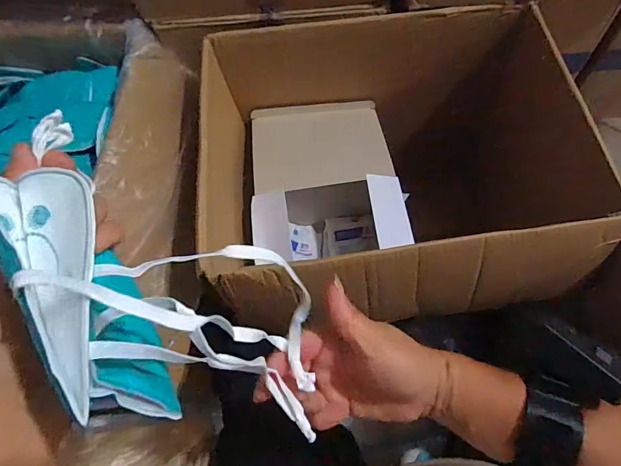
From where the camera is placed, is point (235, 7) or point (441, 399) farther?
point (235, 7)

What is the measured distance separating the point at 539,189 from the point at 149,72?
693 mm

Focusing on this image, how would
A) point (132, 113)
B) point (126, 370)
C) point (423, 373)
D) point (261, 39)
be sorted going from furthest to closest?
point (261, 39)
point (132, 113)
point (423, 373)
point (126, 370)

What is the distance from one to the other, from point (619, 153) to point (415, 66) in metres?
0.41

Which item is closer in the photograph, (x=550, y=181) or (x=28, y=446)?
(x=28, y=446)

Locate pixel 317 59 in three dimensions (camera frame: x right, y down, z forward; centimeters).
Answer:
(1.8, -35.7, 80.0)

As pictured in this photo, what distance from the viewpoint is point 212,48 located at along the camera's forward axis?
0.68m

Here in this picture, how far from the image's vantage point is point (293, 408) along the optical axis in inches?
10.83

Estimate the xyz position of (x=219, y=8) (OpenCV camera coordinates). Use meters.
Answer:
(-0.145, -0.369, 0.652)

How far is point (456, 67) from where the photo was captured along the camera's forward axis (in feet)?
2.49

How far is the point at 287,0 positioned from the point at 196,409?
2.007 ft

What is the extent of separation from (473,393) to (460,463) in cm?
13.6

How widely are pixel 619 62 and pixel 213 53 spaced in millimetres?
902

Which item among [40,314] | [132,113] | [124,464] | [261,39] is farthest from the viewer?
[261,39]

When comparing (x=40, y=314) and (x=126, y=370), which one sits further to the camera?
(x=126, y=370)

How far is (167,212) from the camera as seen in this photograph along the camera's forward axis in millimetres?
639

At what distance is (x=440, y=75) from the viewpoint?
0.79m

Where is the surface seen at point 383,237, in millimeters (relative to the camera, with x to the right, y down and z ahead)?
(125, 5, 672)

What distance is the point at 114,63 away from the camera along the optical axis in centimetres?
74.1

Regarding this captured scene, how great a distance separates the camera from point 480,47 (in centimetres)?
70.6

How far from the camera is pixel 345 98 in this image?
0.88 meters

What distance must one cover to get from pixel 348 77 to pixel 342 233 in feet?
1.11

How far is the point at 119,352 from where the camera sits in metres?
0.20
